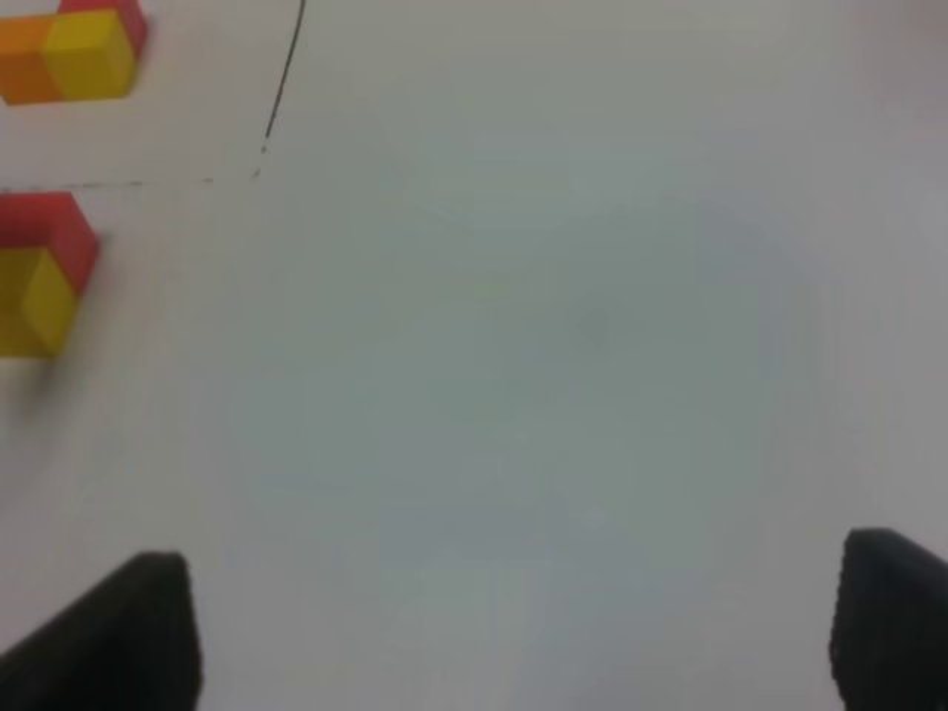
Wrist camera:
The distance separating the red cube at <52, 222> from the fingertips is 40.2 cm.
